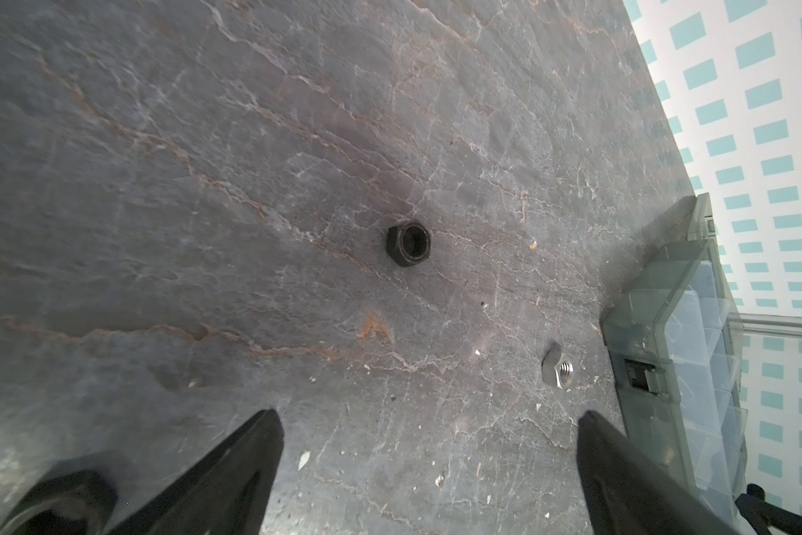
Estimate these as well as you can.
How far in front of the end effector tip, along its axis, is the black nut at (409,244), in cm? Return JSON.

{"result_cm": 8.2}

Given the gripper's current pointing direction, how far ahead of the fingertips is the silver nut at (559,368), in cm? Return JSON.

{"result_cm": 10.1}

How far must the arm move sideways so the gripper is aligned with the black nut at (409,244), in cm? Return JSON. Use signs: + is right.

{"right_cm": -0.7}

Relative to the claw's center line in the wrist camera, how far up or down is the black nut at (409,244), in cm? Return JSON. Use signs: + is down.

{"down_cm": -2.4}

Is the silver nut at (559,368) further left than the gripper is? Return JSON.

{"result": false}

